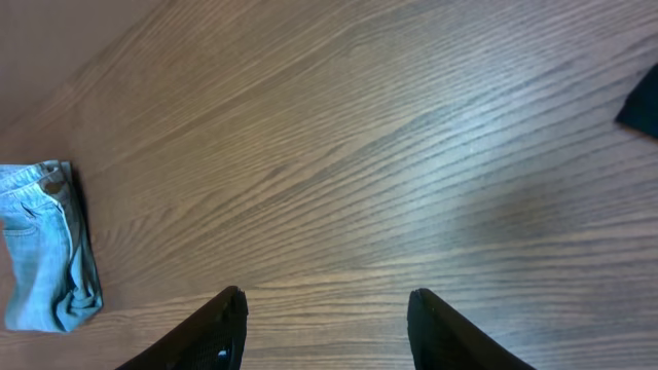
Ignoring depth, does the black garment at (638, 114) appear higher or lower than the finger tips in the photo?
higher
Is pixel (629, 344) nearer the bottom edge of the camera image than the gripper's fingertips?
yes
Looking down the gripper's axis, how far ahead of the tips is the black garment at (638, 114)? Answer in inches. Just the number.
5.9
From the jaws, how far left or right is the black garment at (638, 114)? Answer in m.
0.209 right
